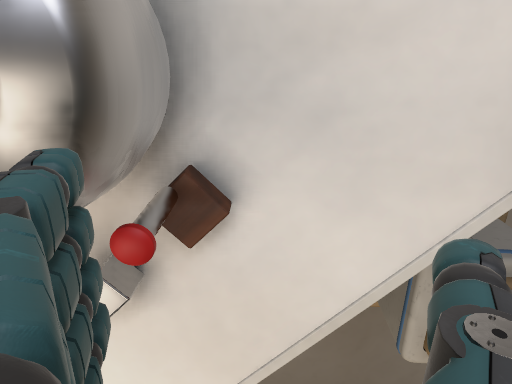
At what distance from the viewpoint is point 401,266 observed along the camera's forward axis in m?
0.389

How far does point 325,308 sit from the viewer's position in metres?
0.413

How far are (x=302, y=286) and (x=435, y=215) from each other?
16.4 centimetres

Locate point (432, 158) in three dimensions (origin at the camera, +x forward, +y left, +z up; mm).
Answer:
(342, -175, 33)

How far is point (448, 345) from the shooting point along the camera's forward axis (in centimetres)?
10.0

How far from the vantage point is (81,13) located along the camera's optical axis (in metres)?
0.171

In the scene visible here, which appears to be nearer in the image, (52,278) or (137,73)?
(52,278)

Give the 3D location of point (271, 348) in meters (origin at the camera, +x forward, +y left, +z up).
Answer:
(0.439, -0.020, -0.198)

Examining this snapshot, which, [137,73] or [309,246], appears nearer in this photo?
[137,73]

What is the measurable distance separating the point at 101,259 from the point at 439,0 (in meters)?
0.423

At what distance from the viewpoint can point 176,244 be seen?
1.271 feet

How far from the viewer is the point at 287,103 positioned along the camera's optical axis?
1.074 ft

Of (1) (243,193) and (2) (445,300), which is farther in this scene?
(1) (243,193)

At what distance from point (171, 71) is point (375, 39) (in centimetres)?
18.5

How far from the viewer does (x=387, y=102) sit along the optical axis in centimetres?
32.4

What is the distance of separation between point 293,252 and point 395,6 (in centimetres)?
25.5

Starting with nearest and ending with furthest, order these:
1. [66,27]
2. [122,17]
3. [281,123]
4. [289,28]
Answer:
[66,27]
[122,17]
[289,28]
[281,123]

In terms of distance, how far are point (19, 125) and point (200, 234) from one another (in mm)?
199

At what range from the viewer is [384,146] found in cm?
34.0

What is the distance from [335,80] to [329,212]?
0.134m

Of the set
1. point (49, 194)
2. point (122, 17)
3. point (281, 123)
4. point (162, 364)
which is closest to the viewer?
point (49, 194)

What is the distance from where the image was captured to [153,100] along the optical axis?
234 mm

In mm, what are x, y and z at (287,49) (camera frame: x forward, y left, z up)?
(310, -28, 128)
